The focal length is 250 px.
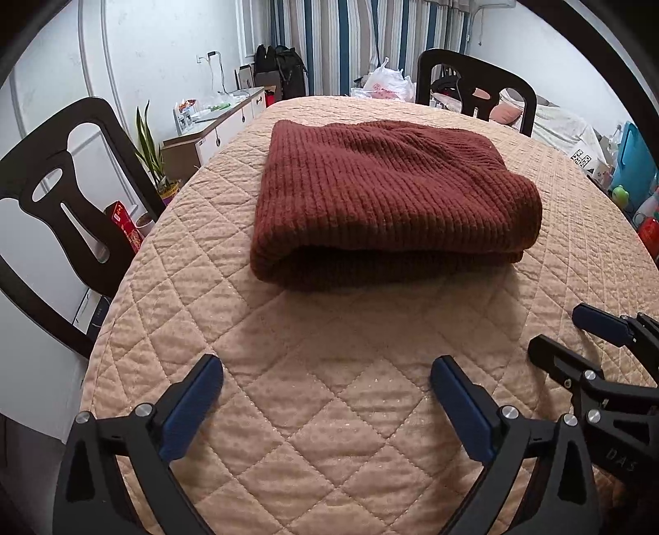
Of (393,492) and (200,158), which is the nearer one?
(393,492)

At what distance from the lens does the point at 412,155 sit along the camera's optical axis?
0.15 metres

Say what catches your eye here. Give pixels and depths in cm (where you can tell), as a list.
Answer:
- rust-brown sweater (383, 194): 11.2 cm
- dark chair (54, 214)
- bench (371, 412): 9.8 cm

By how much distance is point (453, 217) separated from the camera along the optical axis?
0.346ft

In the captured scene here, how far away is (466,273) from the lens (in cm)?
14.2

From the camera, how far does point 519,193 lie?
4.10 inches

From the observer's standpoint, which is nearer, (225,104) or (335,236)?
(335,236)

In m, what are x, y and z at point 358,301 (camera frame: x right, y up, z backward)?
(0.017, -0.009, -0.132)

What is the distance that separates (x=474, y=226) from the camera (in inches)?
4.11

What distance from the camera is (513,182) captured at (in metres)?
0.11

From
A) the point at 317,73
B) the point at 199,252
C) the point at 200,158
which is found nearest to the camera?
the point at 199,252

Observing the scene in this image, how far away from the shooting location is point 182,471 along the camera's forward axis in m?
0.08

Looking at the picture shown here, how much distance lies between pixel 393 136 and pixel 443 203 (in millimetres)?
95

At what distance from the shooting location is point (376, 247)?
11.1 cm

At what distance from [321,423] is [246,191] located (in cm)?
18.3

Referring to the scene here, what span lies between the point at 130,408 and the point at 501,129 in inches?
28.86

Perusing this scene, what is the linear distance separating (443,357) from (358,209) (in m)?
0.07

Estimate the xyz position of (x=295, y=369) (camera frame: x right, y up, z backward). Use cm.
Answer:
(-1.4, -3.9, -11.0)
